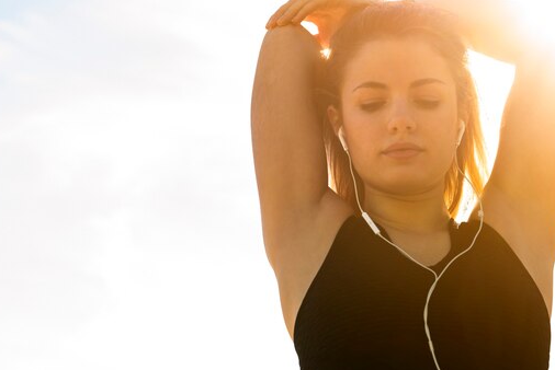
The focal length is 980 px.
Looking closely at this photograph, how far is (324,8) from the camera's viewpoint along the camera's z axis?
9.08ft

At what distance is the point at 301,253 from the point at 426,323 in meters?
0.36

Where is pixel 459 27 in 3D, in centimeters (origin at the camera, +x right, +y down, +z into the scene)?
(50, -44, 274)

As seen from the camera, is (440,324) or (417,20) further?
(417,20)

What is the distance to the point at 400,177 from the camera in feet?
7.70

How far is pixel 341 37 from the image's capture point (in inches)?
100

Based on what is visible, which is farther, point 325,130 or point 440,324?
point 325,130

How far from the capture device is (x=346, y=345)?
2.05 metres

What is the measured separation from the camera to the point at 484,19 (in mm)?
2905

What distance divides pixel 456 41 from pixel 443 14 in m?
0.10

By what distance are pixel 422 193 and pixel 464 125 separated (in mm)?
299

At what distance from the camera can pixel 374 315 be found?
207 centimetres

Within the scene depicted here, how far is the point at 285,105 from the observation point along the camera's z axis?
8.19 feet

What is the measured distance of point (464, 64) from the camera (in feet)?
8.54

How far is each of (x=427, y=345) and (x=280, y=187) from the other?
56 centimetres

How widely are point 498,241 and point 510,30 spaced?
82 cm

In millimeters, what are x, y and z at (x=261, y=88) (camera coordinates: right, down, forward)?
(-41, -255, 2560)

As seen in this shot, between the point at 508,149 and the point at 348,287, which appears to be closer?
the point at 348,287

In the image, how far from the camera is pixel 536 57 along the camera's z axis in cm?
280

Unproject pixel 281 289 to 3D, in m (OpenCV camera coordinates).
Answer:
(0.01, 0.24, 2.30)

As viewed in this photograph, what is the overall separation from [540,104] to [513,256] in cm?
53
